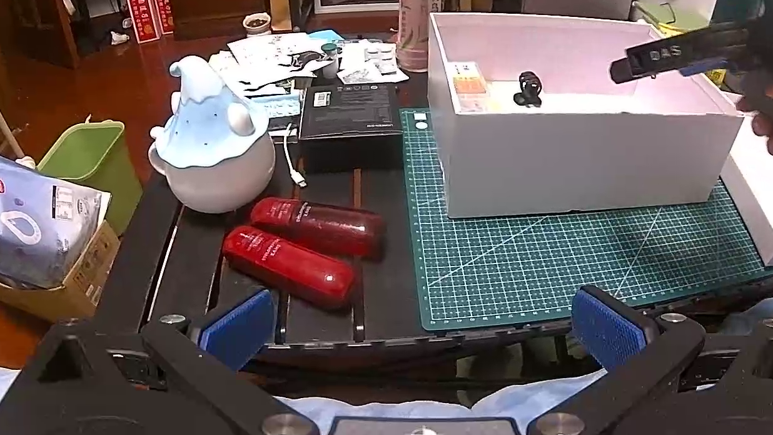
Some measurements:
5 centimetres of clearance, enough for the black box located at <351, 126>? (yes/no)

no

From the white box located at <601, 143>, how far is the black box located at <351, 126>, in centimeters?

It comes to 23.7 centimetres.

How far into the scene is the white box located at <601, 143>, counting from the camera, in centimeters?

It's 37.7 centimetres away.

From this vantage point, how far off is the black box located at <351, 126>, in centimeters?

I'd estimate 45.4 centimetres.

